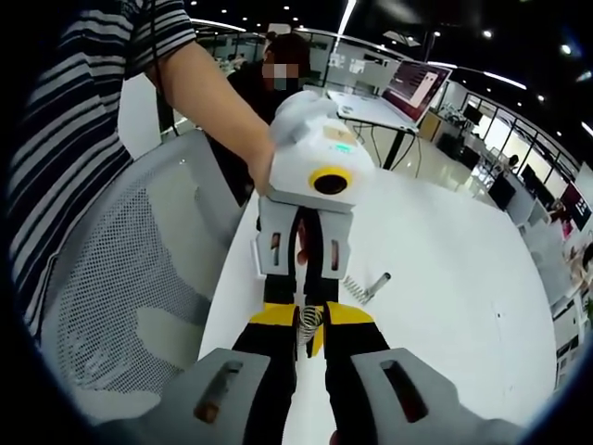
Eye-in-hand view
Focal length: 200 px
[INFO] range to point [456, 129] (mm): 3488
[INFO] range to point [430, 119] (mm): 3861
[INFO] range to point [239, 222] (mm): 347
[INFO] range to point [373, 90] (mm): 4260
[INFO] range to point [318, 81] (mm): 4485
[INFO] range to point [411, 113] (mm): 498
